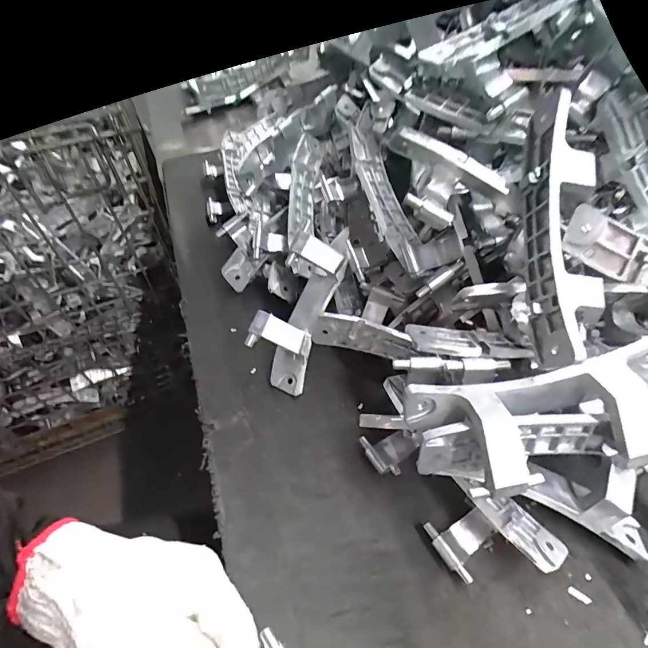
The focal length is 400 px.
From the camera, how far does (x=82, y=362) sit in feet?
2.621

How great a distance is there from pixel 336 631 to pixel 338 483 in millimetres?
87

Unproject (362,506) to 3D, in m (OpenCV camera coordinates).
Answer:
(0.027, 0.131, 0.289)

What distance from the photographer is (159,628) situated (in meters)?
0.221

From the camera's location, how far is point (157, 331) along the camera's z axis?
0.777 meters

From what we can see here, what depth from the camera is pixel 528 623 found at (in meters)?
0.241

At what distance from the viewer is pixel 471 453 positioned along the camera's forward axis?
227 millimetres

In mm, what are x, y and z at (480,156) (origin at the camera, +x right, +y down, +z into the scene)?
(127, -136, 328)

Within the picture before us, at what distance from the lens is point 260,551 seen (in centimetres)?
27.3

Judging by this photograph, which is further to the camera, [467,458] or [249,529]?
[249,529]

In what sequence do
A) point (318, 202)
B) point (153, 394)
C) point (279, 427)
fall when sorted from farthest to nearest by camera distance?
1. point (153, 394)
2. point (318, 202)
3. point (279, 427)

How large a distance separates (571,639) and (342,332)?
0.238 meters

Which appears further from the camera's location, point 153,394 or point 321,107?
point 153,394

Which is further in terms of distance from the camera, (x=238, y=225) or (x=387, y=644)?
(x=238, y=225)

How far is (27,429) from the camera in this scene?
86.6 centimetres

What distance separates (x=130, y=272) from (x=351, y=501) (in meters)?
0.558

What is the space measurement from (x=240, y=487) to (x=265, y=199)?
0.282m

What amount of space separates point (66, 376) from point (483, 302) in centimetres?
81.5

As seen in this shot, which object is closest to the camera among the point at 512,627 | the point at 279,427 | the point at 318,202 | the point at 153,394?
the point at 512,627

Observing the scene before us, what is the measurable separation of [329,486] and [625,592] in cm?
19.4

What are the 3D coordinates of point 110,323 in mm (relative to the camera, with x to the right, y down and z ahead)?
(-388, -2, 732)

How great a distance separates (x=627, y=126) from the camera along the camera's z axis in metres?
0.253

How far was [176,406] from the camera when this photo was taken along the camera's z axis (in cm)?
97.3
